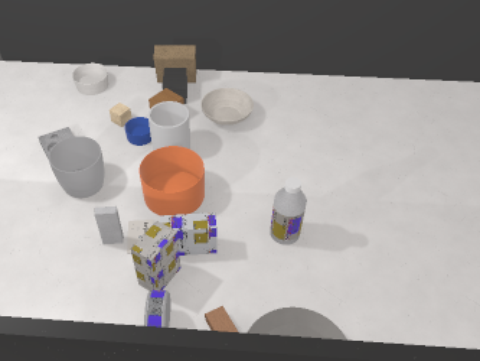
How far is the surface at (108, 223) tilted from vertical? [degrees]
0
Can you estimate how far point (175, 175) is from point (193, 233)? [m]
0.233
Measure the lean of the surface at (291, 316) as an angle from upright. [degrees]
58
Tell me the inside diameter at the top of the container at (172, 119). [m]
0.083
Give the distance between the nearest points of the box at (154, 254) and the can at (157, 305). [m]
0.018
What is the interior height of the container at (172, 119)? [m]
0.103
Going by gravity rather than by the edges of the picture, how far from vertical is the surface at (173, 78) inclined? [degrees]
88
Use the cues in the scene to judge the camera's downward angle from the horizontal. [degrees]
47
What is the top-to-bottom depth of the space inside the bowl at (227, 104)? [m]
0.036
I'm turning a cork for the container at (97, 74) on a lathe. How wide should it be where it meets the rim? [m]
0.091
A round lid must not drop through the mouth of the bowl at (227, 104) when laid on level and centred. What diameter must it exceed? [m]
0.127
